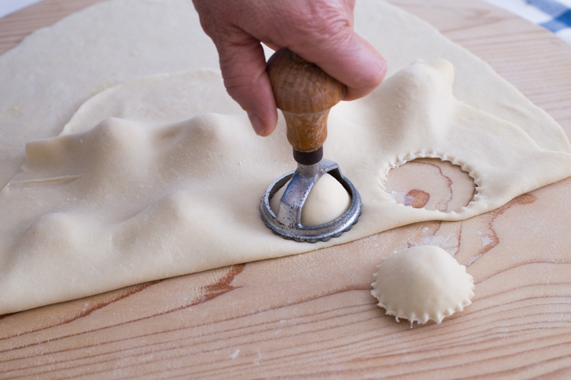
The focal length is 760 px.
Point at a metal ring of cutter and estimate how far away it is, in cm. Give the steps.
Pixel: (298, 199)
Edges: (261, 212), (360, 196)
Span in the image = √((360 - 261)² + (212 - 196)²) = 100 px
True span ≈ 6.2 cm
Distance = focal length · true span / span in the image = 760 · 6.2 / 100 = 47.1 cm
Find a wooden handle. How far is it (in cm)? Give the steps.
Pixel: (303, 98)
Edges: (287, 48), (318, 148)
Span in the image = √((318 - 287)² + (148 - 48)²) = 105 px
True span ≈ 5.7 cm
Distance = focal length · true span / span in the image = 760 · 5.7 / 105 = 41.3 cm
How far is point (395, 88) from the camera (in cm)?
55.2
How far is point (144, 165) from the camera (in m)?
0.52
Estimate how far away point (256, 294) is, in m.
0.45
